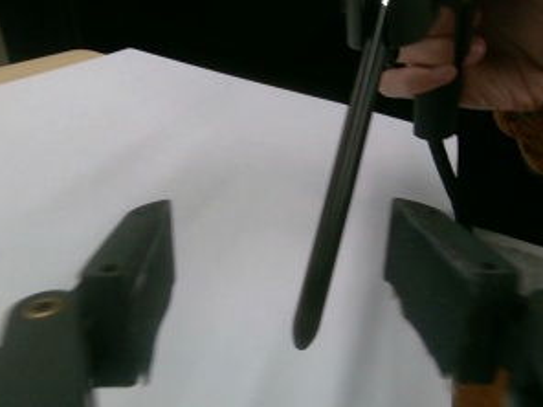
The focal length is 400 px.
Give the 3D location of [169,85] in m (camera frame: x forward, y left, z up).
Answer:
(0.505, 0.132, 0.153)

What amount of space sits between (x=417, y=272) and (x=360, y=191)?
0.279 m

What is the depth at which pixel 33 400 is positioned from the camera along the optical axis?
0.150ft

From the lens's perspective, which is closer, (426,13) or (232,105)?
(426,13)

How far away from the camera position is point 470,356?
7.7 cm

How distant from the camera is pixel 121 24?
1213 millimetres

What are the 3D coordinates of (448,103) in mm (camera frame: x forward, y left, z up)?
(224, -96, 55)

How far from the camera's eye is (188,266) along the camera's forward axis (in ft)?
0.820

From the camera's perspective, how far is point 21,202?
0.270 metres

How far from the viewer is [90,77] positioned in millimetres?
488

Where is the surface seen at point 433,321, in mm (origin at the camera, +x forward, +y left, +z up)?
(85, -34, -25)

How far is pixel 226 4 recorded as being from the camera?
3.341ft

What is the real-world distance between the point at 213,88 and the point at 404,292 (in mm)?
471

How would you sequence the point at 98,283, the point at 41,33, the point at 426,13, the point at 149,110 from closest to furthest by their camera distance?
1. the point at 98,283
2. the point at 426,13
3. the point at 149,110
4. the point at 41,33

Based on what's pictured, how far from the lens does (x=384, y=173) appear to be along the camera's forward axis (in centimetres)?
40.0

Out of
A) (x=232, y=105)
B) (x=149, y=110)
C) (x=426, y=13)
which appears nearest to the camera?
(x=426, y=13)

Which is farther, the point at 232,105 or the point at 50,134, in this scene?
the point at 232,105

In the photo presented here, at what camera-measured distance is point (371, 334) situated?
23.3cm

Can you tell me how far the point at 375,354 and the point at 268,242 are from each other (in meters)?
0.102

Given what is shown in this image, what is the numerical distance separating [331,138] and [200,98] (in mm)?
168

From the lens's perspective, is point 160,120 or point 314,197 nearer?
point 314,197

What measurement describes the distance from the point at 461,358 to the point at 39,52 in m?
1.521

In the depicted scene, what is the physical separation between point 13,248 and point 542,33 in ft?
1.024
